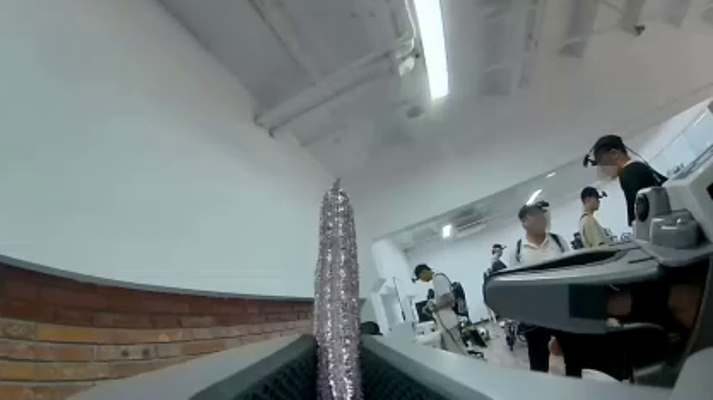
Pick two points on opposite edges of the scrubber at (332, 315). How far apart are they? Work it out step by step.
Real size ≈ 1.9 cm
Endpoints: (313, 315), (359, 315)
Size in the image = 359 − 313 = 46 px
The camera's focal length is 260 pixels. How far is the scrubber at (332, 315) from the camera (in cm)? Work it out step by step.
Depth = focal length × real size ÷ size in the image = 260 × 1.9 ÷ 46 = 10.7 cm
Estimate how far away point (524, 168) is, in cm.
323.0
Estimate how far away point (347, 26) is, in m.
1.847
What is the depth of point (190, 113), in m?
1.304
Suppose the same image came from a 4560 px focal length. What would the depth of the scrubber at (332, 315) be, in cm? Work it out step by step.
Depth = focal length × real size ÷ size in the image = 4560 × 1.9 ÷ 46 = 188.3 cm
